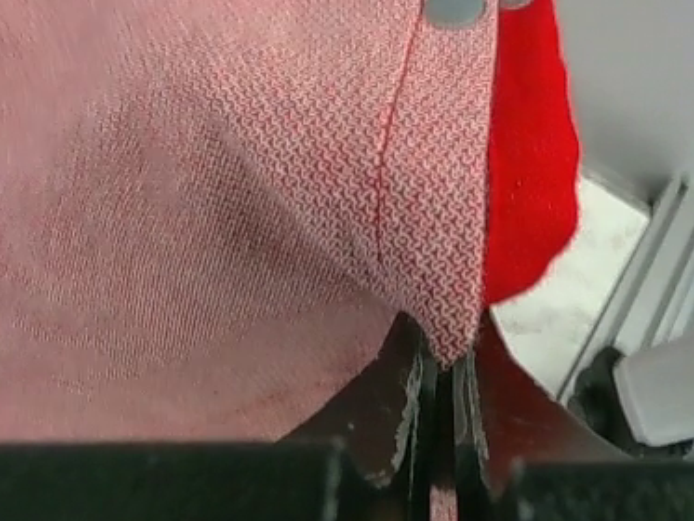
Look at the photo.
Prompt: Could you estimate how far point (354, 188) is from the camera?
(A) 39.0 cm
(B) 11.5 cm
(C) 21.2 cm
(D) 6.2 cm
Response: B

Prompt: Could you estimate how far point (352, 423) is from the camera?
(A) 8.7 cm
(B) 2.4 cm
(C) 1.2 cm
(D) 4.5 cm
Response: A

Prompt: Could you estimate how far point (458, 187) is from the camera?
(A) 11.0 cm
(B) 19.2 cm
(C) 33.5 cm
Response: A

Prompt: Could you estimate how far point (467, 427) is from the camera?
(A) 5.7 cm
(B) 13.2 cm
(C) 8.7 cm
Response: C

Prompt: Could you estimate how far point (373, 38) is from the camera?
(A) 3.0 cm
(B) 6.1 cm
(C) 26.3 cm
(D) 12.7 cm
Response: D

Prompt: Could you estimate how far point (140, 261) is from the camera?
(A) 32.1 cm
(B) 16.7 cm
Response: B

